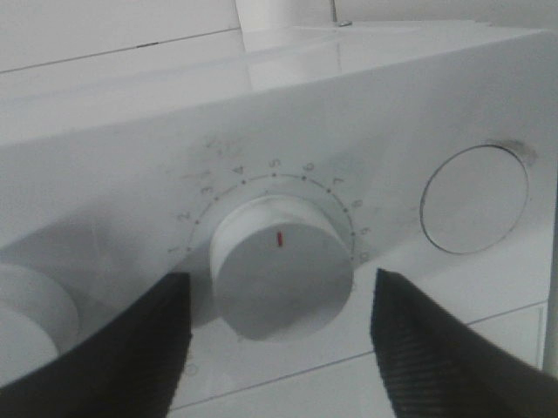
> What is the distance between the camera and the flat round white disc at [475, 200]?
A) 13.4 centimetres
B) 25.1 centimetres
A
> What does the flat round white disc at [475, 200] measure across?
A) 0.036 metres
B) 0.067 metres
A
